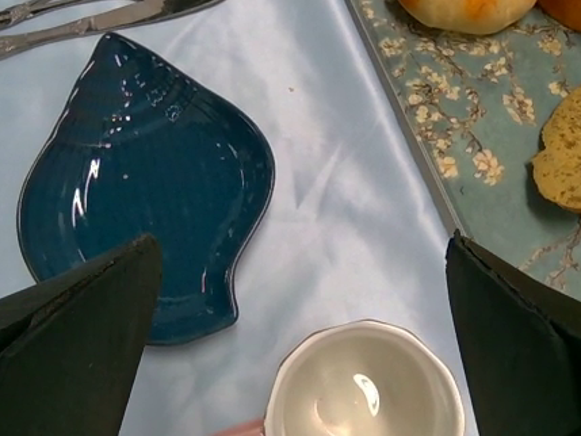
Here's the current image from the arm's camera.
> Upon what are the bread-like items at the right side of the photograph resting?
They are resting on a green tray decorated with a floral pattern.
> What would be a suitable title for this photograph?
Tableware and Bread on Pale Blue Cloth
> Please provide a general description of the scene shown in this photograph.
The photograph shows a table setting on a shiny, pale blue cloth, viewed from above between two dark gripper fingers. A dark blue shell-shaped dish lies on the left, with metal cutlery above it and a cup with a pale interior at the bottom. A flower-patterned tray holding bread-like items is partly visible on the right.
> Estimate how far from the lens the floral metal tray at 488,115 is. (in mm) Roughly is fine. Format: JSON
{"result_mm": 372}
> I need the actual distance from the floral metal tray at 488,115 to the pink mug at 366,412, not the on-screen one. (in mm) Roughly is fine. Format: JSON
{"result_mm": 220}
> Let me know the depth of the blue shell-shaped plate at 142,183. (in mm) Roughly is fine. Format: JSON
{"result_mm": 355}
